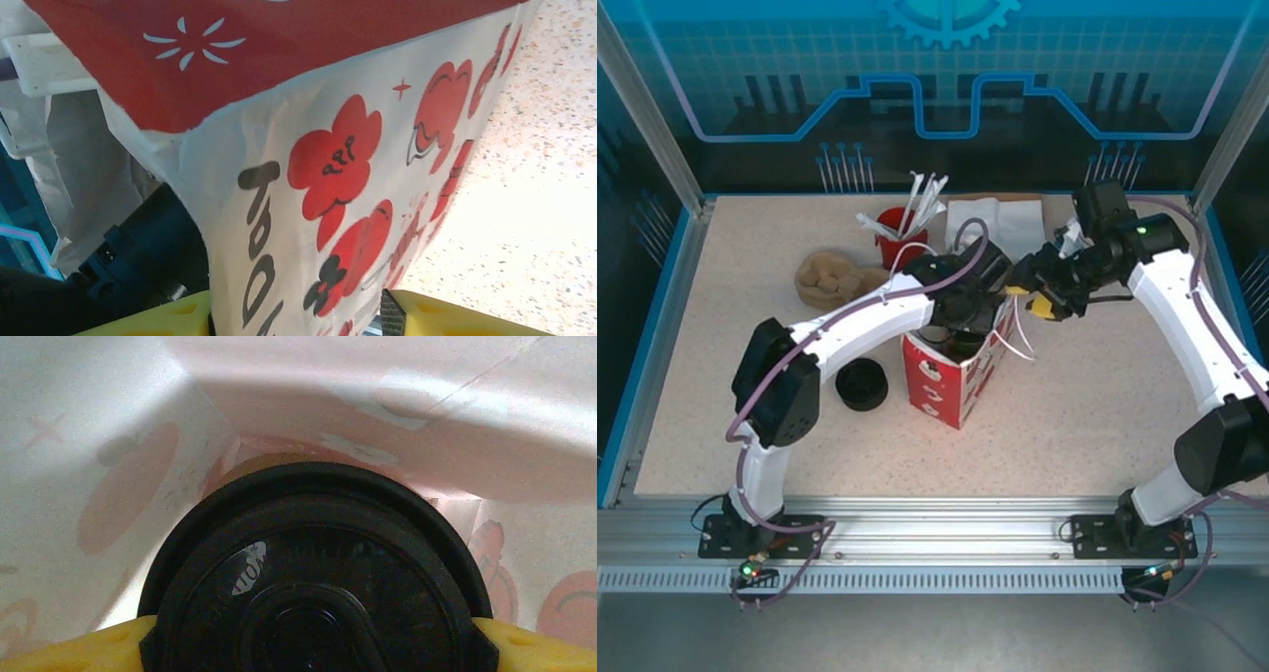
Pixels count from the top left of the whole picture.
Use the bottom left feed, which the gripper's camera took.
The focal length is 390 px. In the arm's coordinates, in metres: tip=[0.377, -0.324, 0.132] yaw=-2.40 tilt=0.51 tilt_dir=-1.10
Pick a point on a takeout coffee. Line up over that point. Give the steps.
Takeout coffee: at (314, 607)
Where the gripper would land: (314, 638)
Offset right in the picture ≈ -0.003 m
Offset up in the picture ≈ 0.012 m
Picture right, in the arm's axes = (cos(yaw), sin(yaw)) = (cos(-2.40), sin(-2.40)) = (-0.737, -0.675)
Picture up, in the arm's axes = (-sin(yaw), cos(yaw)) = (0.675, -0.737)
Move = offset right × picture right + offset up × picture up = -0.003 × (-0.737, -0.675) + 0.012 × (0.675, -0.737) = (0.010, -0.007) m
Goal = tip + move = (0.377, -0.324) + (0.010, -0.007) = (0.387, -0.331) m
Length of the move = √(0.010² + (-0.007)²) = 0.012 m
Lined up already (within 0.02 m)? 0.012 < 0.02, so yes
